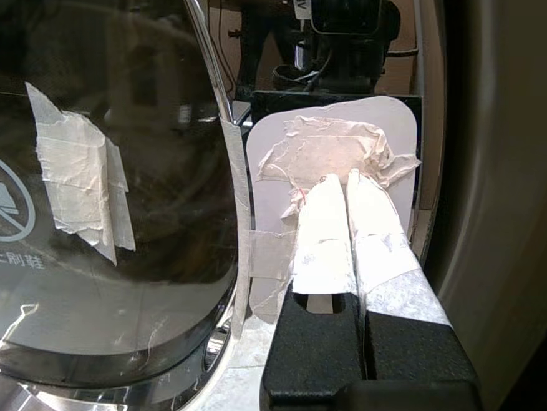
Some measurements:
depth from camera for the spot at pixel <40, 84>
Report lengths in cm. 15.8 cm.
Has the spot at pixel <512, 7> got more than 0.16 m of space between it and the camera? Nope.
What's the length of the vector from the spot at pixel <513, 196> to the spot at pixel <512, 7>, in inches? 2.3 in.
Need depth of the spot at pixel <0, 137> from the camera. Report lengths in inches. 6.9 in.
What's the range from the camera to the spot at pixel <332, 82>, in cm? 11.9 cm.
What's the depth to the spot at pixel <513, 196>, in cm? 12.6 cm.
